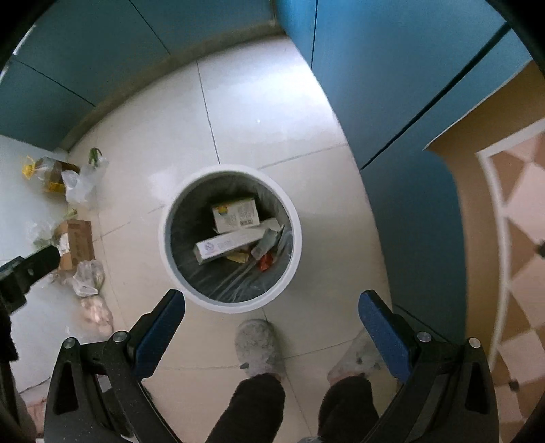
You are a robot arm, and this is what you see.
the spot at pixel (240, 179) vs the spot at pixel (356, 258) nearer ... the spot at pixel (240, 179)
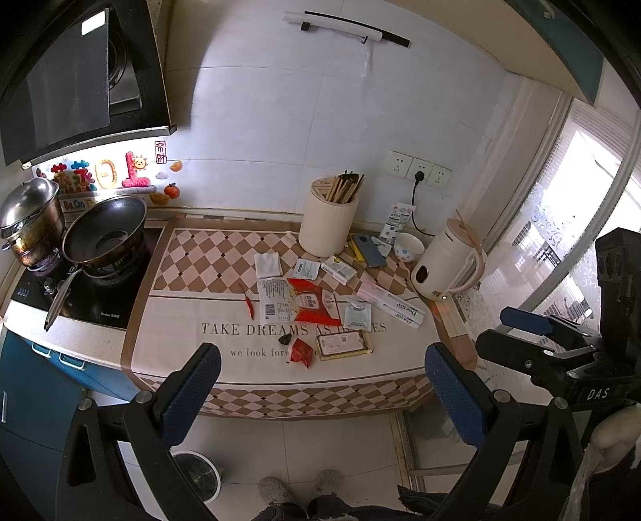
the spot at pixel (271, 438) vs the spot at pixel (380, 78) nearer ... the spot at pixel (380, 78)
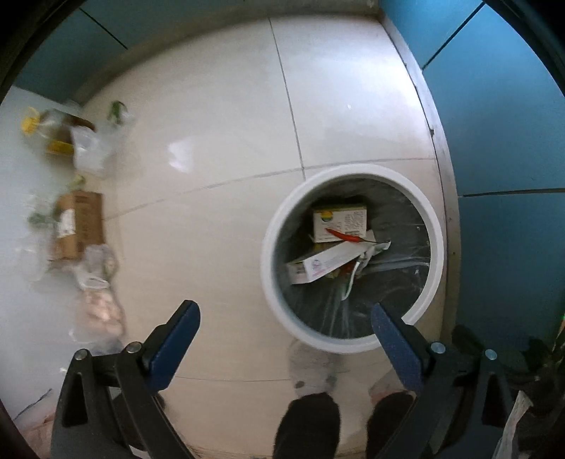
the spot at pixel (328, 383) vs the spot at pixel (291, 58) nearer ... the spot at pixel (291, 58)
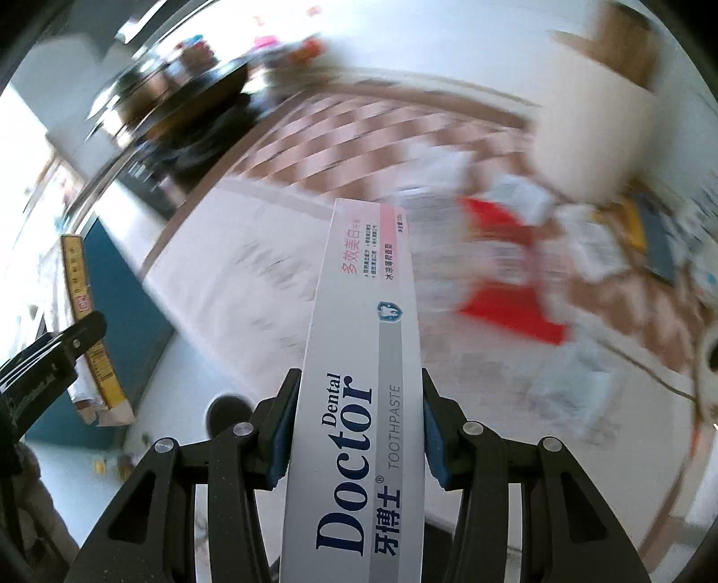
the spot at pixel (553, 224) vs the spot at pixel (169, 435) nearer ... the spot at pixel (553, 224)
